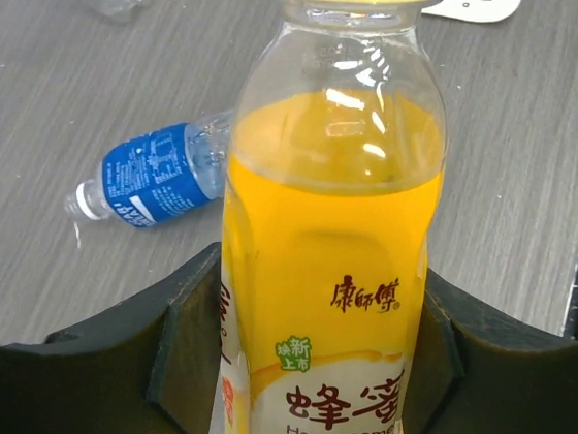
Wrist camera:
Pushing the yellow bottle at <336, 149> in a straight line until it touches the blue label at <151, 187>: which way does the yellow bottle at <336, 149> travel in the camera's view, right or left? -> left
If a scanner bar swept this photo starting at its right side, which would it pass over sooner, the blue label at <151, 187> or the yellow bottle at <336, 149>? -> the yellow bottle
